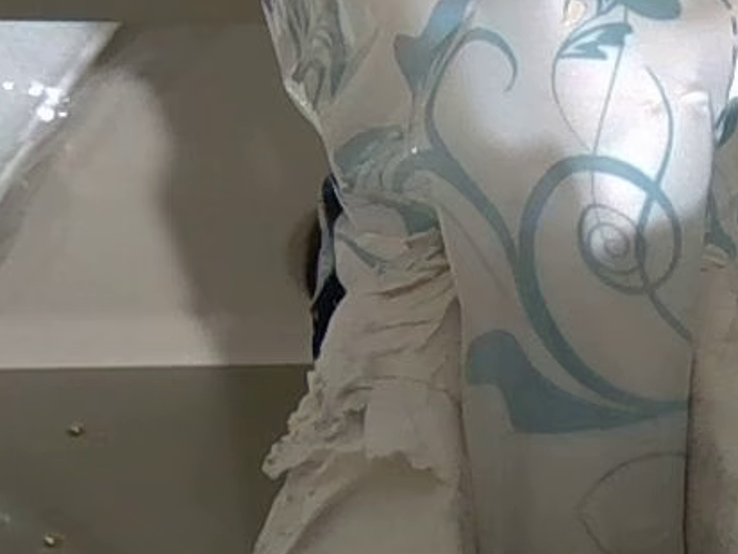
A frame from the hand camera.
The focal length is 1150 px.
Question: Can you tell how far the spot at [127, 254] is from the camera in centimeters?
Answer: 51.3 centimeters.

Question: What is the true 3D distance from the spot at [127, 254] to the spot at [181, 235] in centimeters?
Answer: 2.6 centimeters.

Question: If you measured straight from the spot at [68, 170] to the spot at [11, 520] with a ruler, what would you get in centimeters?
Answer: 14.7 centimeters.

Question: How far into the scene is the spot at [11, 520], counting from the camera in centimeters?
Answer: 49.0 centimeters.

